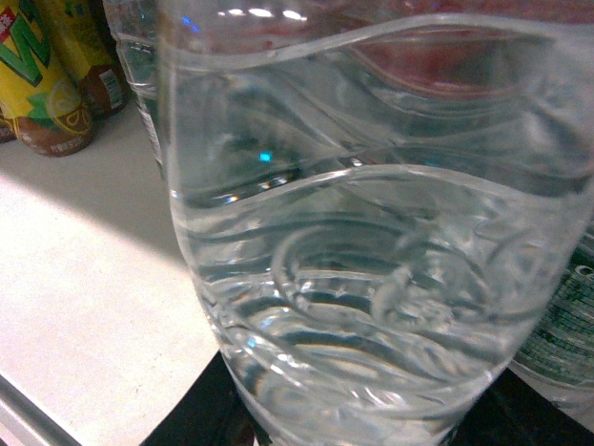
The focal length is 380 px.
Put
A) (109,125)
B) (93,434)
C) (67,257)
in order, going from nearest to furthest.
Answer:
(93,434), (67,257), (109,125)

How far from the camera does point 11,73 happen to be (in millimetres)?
312

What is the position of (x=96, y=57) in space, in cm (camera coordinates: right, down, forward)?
(-19.3, -15.9, 37.2)

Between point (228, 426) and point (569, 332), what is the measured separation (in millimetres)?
110

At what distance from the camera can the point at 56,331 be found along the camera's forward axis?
0.231m

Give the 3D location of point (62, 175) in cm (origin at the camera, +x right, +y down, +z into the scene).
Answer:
(-21.4, -4.3, 34.9)

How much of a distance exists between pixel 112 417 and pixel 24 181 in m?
0.255

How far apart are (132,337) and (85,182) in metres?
0.178

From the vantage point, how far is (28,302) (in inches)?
9.81

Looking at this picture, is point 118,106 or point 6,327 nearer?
point 6,327

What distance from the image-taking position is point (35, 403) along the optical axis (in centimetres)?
20.1

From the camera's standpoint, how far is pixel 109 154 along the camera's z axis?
14.47 inches

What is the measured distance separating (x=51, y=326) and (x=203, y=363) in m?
0.103

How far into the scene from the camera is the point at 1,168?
0.362m

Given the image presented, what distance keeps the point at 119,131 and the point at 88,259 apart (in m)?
0.174

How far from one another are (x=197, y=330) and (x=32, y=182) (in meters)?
0.235

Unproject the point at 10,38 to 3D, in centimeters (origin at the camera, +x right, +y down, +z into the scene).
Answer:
(-21.7, -14.0, 29.5)

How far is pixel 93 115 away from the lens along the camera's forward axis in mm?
395

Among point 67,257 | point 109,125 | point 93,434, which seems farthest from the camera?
point 109,125

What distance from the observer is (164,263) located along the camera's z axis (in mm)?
266

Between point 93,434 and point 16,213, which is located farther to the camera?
point 16,213

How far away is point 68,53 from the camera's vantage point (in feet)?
1.140

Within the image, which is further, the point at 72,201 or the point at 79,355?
the point at 72,201
